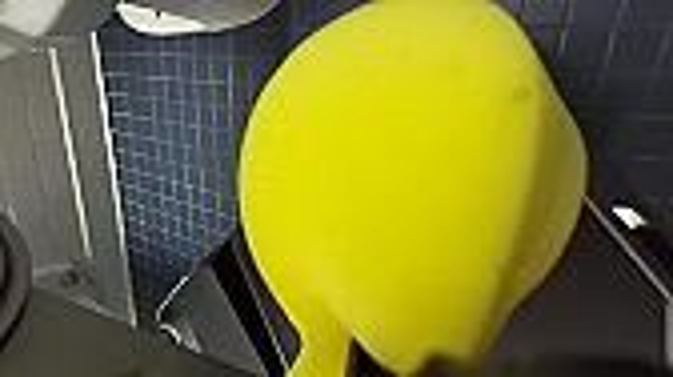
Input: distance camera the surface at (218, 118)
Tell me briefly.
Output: 78.2 cm or so.
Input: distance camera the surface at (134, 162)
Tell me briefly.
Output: 98.6 cm or so.
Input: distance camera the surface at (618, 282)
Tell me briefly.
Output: 24.5 cm or so.
